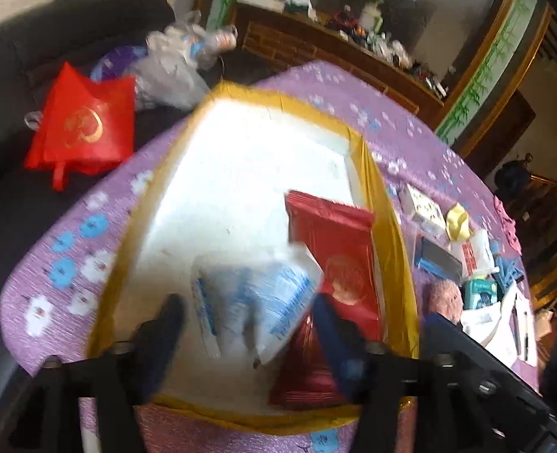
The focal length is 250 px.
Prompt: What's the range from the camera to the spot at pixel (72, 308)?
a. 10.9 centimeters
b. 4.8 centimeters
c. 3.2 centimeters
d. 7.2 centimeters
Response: a. 10.9 centimeters

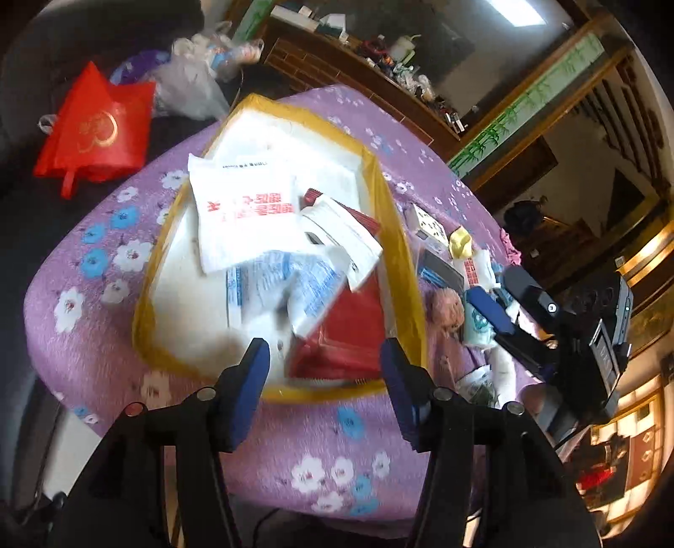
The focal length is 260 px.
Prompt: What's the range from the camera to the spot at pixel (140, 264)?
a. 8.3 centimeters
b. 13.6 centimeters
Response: b. 13.6 centimeters

